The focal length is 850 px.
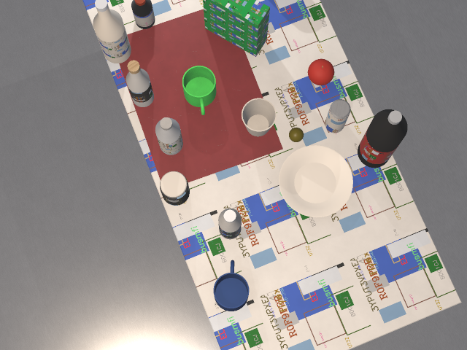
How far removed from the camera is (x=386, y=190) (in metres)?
2.246

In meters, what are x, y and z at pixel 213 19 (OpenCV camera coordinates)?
(-0.054, -0.416, 2.260)

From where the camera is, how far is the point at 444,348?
2.912 meters

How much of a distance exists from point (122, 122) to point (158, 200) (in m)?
0.323

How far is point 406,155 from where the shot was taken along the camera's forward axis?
307.7 cm

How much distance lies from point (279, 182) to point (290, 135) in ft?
0.429

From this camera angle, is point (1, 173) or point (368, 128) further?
point (1, 173)

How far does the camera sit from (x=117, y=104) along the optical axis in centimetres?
312.2

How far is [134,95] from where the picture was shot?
221.7 centimetres

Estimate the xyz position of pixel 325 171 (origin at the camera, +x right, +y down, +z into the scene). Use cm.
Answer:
(24.6, -0.9, 225.4)

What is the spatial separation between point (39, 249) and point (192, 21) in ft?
3.604

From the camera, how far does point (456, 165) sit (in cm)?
306.8

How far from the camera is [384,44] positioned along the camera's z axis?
318.0cm

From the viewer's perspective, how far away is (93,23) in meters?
2.151

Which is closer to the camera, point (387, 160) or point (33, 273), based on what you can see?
point (387, 160)

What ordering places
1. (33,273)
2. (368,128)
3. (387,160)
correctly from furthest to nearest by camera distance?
(33,273) > (387,160) > (368,128)

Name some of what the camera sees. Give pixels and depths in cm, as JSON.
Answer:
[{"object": "bottle", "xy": [139, 84], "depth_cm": 215.1}, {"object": "mug", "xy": [199, 87], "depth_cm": 231.0}]

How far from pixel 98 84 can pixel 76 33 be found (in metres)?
0.224
